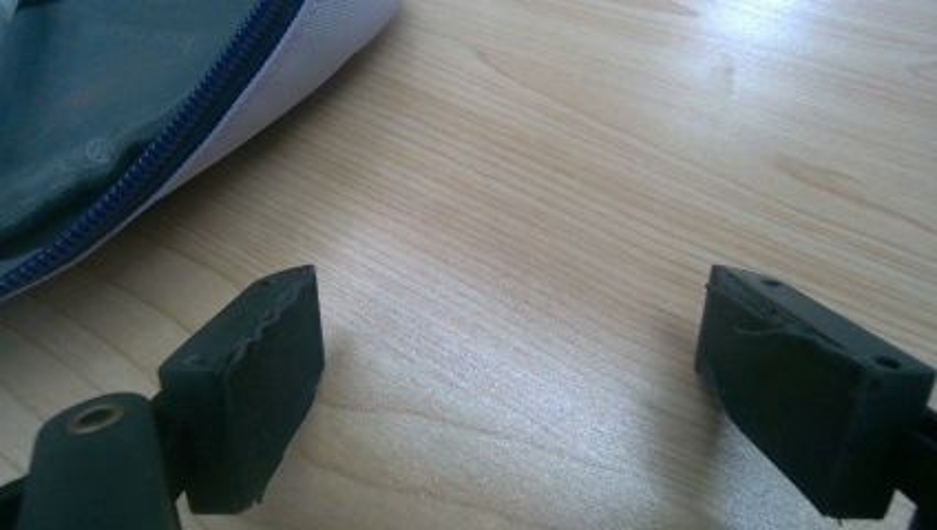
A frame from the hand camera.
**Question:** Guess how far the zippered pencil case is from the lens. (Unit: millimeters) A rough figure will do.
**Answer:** 125 mm.

